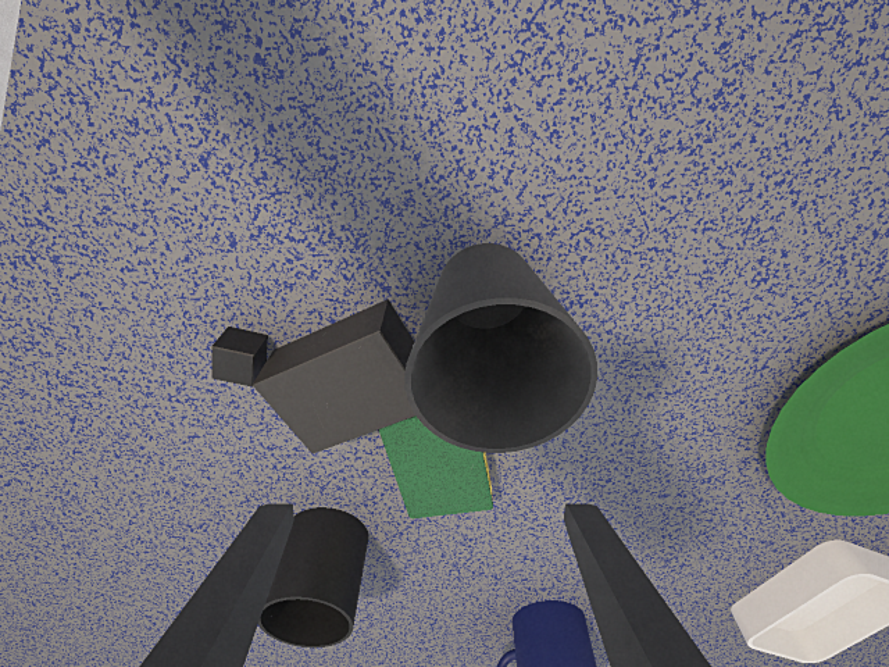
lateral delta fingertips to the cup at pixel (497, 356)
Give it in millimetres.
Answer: Approximately 42 mm right.
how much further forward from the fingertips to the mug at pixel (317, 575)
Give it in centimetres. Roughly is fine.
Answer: It's 20 cm.
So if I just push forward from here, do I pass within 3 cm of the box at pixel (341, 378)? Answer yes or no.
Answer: no
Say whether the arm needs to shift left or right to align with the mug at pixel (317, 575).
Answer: Left, judging by the image.
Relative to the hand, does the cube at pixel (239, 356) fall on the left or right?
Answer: Easy: left.
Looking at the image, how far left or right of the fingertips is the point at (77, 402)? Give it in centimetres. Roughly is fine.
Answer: That's 28 cm left.
